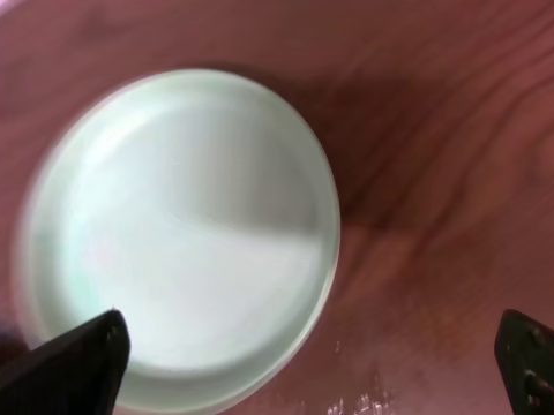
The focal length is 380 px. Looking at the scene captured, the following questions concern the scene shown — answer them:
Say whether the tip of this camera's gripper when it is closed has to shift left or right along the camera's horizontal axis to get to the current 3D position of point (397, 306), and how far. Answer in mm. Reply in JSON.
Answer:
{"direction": "right", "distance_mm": 56}

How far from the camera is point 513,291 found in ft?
0.576

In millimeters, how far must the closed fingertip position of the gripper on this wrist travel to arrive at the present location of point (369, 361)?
112

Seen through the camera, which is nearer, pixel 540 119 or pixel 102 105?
pixel 540 119

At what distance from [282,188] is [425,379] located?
123 millimetres

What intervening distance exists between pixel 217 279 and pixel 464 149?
0.155 metres

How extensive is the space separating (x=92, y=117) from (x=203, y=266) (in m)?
0.114

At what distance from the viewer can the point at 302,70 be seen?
0.768 feet

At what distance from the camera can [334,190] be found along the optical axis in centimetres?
18.6

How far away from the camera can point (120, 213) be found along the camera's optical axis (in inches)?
9.35

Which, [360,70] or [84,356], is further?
[360,70]

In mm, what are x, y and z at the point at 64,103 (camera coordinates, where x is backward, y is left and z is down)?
(-285, 155, -77)

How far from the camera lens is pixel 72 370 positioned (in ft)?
0.255

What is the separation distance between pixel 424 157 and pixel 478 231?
49mm

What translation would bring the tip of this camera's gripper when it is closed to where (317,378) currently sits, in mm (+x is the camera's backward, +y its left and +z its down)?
(-100, -14, 55)

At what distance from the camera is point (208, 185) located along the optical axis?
0.227 m

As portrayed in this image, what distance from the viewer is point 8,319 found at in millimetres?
259

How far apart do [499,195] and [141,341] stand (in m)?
0.213

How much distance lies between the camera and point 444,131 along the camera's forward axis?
0.201 m

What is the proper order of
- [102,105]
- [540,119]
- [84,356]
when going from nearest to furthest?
[84,356] < [540,119] < [102,105]

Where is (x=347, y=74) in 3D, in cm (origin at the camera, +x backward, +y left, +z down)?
(-22.4, -4.3, -8.1)

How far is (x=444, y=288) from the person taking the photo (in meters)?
0.185

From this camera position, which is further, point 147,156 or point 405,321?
point 147,156

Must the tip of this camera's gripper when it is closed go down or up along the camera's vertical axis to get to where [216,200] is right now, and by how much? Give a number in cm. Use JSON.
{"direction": "up", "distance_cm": 3.9}

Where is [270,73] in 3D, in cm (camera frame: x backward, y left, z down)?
(-24.0, 0.4, -8.6)

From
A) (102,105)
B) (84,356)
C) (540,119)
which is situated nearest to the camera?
(84,356)

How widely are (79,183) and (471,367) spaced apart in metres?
0.246
